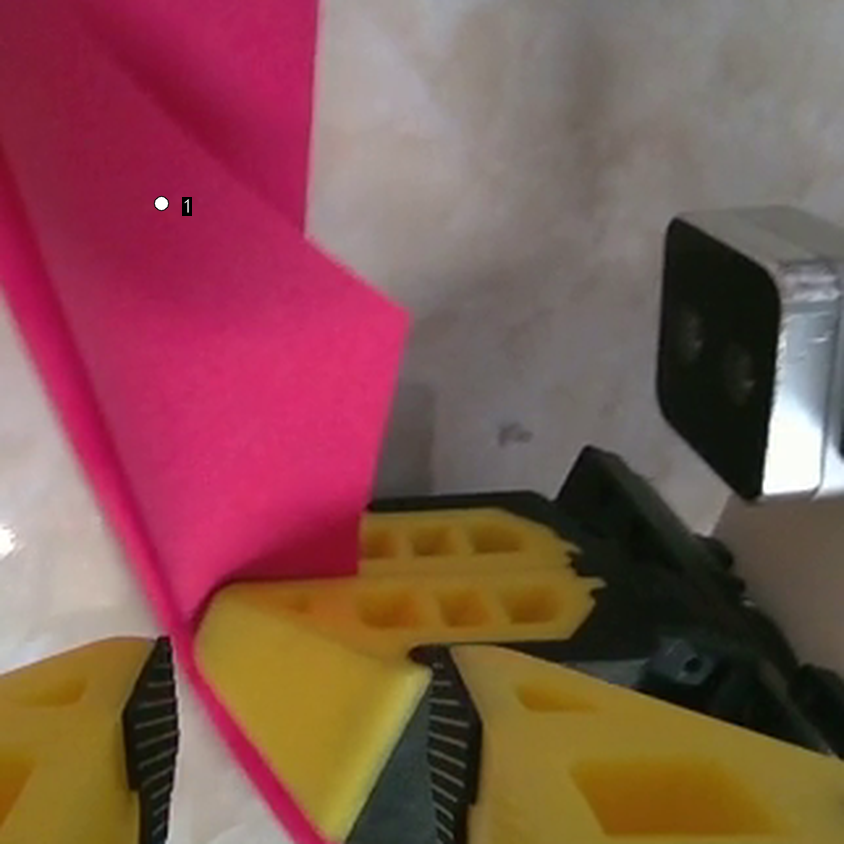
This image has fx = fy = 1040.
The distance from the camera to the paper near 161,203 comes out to 5 inches.
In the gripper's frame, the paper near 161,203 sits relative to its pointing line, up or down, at 1 inch up.
